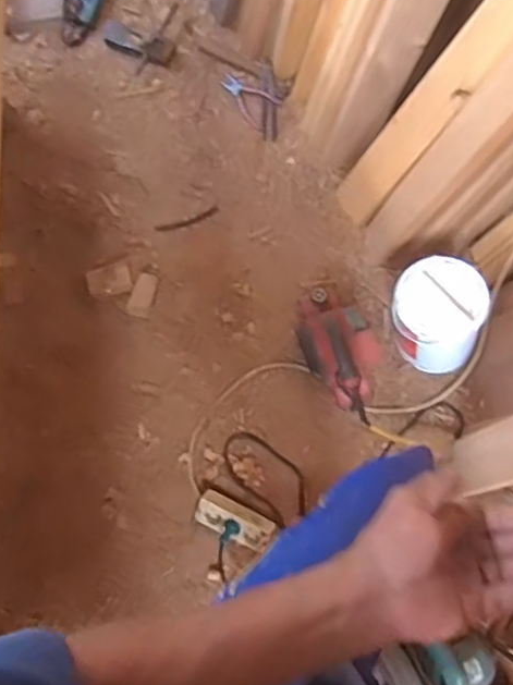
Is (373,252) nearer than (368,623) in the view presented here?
No

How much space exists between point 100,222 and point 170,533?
74.1 centimetres

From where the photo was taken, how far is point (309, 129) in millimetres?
1615

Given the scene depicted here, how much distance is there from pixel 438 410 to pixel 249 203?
667mm

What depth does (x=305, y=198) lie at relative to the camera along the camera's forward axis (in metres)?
1.568

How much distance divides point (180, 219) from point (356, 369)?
59.4 centimetres

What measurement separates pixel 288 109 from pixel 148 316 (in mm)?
640

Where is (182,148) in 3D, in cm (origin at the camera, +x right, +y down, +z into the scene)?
(-18.4, -49.3, 168.3)

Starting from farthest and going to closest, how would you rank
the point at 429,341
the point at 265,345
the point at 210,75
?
the point at 210,75 → the point at 265,345 → the point at 429,341

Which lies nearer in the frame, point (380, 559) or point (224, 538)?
point (380, 559)

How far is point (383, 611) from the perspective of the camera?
447 mm

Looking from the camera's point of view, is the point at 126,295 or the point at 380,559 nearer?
the point at 380,559

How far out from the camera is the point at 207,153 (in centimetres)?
166.3

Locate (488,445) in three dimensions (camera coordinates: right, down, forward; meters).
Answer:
(0.433, 0.192, 1.196)

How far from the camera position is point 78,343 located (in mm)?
1515

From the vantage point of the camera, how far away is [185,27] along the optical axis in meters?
1.765

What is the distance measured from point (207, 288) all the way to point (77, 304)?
0.961 ft

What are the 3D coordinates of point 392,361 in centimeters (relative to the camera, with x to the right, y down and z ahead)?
(30.1, 4.0, 142.7)

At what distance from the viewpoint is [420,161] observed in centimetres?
126.9

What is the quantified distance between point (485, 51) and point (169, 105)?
0.906 m

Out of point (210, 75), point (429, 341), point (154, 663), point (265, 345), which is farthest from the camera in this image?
point (210, 75)

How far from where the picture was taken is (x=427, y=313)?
1.280 m

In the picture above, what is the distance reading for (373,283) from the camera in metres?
1.489
